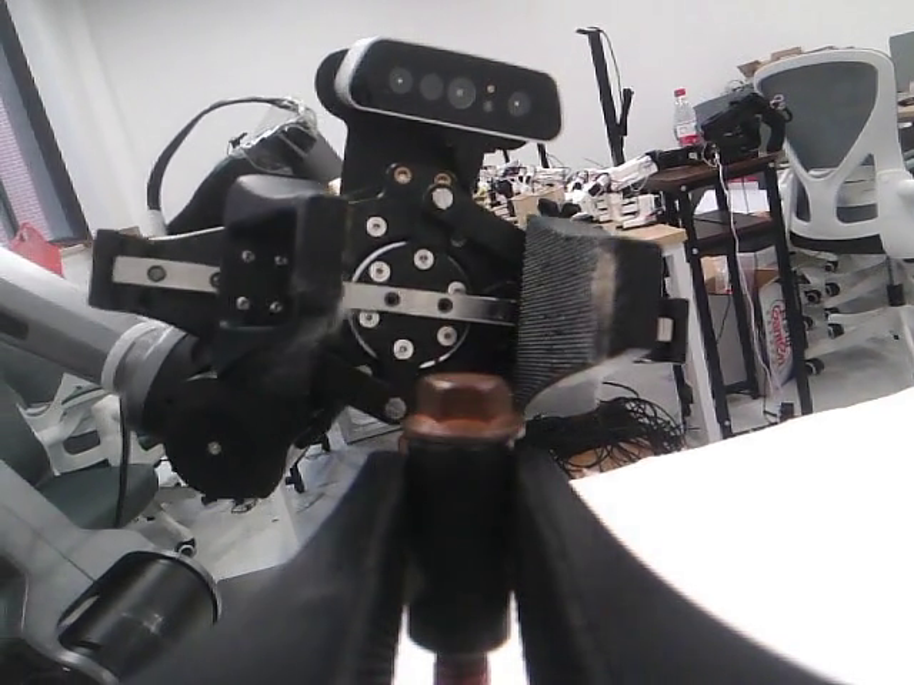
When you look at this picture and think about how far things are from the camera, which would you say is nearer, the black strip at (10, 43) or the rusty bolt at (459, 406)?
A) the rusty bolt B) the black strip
A
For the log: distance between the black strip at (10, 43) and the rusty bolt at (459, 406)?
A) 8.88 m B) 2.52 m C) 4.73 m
C
